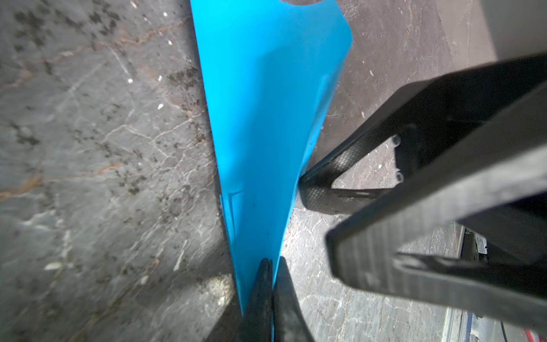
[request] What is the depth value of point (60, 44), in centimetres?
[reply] The z-distance from the camera to point (60, 44) is 6.6 cm.
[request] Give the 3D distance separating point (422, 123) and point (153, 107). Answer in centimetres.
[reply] Taking depth into account, point (422, 123) and point (153, 107) are 11.9 cm apart.
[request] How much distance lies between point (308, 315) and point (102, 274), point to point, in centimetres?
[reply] In the real scene, point (308, 315) and point (102, 274) are separated by 10.2 cm, point to point.
